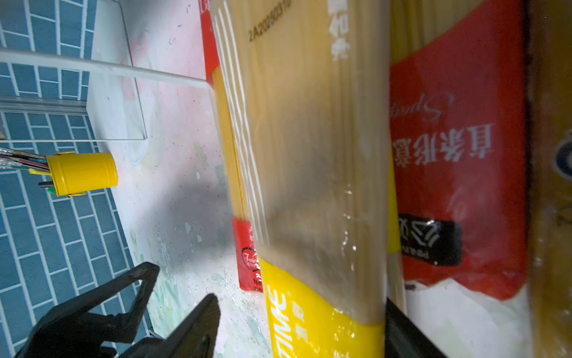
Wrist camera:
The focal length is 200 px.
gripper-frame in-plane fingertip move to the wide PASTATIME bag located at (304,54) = 0.6 centimeters to the right, 9.5 centimeters up
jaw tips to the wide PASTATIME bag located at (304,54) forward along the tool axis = 2.6 centimeters
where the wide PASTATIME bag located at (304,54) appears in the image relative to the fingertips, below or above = above
